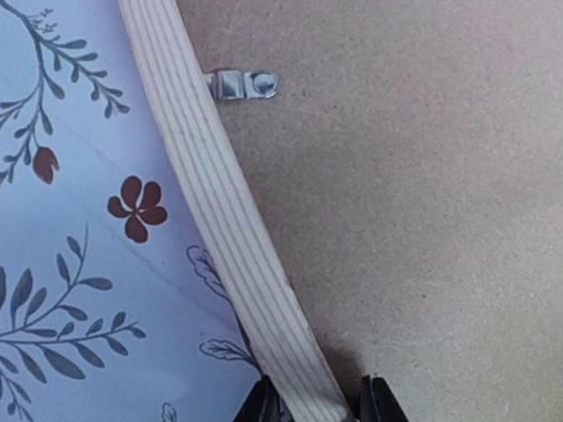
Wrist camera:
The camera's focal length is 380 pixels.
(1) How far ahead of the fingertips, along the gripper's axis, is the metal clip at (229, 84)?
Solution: Around 4.1cm to go.
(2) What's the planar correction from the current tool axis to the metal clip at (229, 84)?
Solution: You'd move 2.5cm to the left and 7.5cm up.
